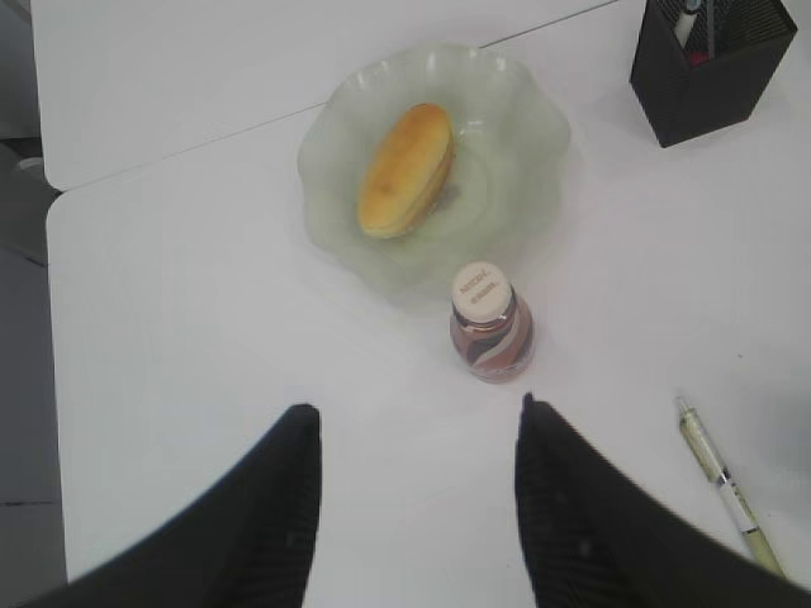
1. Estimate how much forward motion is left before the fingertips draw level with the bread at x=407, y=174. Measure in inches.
14.9 in ahead.
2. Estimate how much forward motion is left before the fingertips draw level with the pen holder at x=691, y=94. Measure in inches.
14.4 in ahead.
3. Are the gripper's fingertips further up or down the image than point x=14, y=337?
In the image, the gripper's fingertips appear further down.
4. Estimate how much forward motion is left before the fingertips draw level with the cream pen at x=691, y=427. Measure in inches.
10.8 in ahead.
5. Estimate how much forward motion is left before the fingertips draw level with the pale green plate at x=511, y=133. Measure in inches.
17.0 in ahead.
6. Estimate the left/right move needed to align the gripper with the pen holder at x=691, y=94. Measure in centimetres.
19.8 cm to the right to line up with the pen holder at x=691, y=94.
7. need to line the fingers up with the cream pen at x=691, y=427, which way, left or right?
The cream pen at x=691, y=427? right.
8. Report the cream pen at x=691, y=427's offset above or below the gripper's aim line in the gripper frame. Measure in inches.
The up/down offset of the cream pen at x=691, y=427 from the tool axis, in the tool frame, is 7.1 in down.
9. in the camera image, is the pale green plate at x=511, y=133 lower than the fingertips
No.
